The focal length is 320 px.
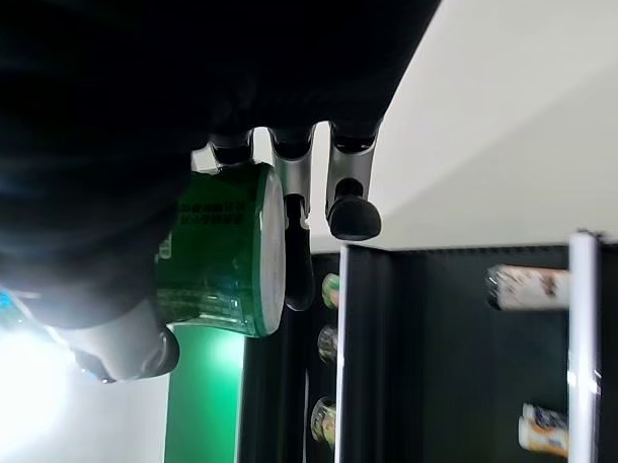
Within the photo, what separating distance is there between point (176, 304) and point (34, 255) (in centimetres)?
5.7

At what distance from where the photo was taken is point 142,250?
0.064 metres

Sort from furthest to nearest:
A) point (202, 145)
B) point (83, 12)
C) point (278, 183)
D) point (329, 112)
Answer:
point (278, 183) → point (329, 112) → point (202, 145) → point (83, 12)

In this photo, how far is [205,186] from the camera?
0.353 feet

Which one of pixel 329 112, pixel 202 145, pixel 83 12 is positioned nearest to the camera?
pixel 83 12

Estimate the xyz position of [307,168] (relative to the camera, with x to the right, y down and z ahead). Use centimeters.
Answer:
(-0.1, -3.0, 15.2)

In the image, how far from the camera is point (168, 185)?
0.060 metres

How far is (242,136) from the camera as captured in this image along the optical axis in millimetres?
119

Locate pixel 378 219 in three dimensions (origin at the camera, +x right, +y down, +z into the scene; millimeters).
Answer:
(30, -5, 143)

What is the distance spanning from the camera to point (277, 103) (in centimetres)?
7.7

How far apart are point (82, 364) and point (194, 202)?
58 mm

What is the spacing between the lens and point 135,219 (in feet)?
0.187

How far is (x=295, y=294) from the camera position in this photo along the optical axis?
160mm

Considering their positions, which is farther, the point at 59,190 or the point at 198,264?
the point at 198,264

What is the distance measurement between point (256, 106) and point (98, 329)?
0.210 feet

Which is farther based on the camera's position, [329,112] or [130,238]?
[329,112]

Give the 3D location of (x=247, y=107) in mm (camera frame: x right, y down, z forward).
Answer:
(-14, -28, 73)

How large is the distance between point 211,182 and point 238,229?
20 millimetres

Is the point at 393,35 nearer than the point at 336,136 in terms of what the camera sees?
Yes

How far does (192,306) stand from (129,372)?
0.089 ft

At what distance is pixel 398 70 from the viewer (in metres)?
0.082

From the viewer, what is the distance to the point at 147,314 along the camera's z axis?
7.8 cm
